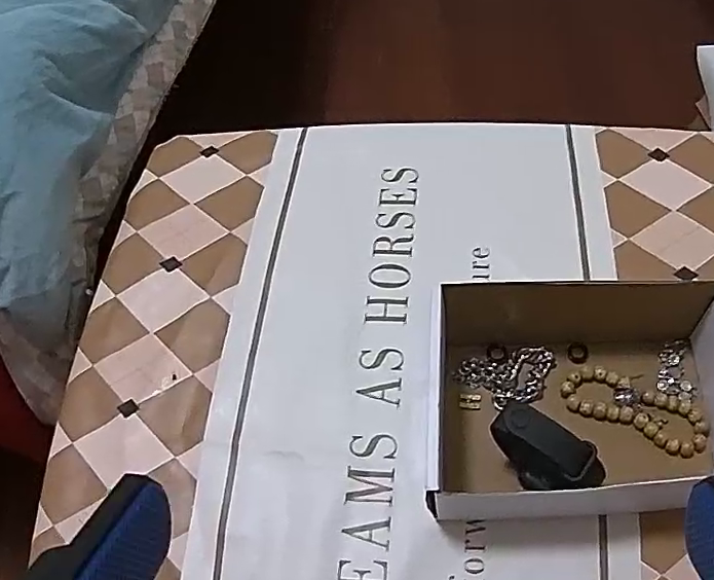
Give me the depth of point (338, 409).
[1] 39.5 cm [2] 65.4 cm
1
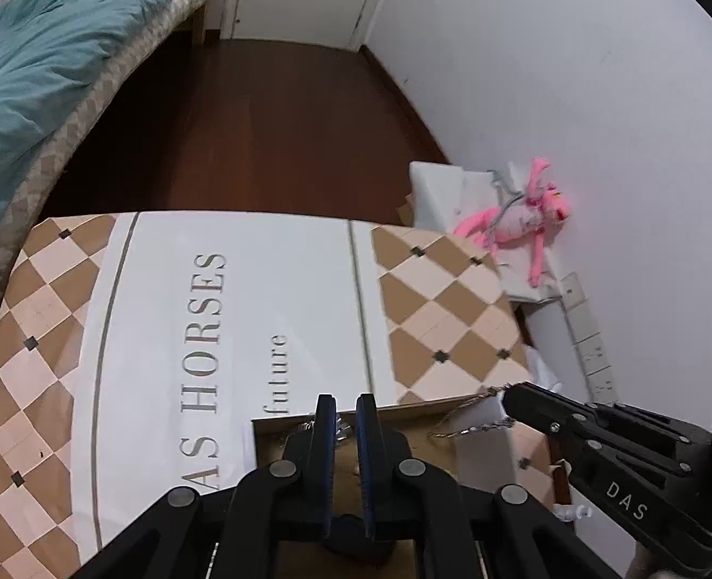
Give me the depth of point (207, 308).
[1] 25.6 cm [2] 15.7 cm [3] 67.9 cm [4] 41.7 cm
1
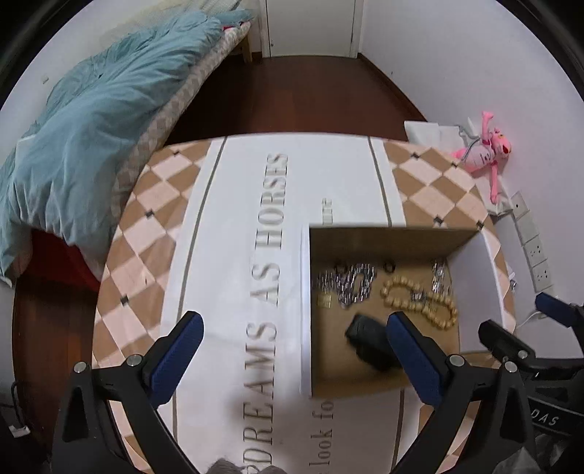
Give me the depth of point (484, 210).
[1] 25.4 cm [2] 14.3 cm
1
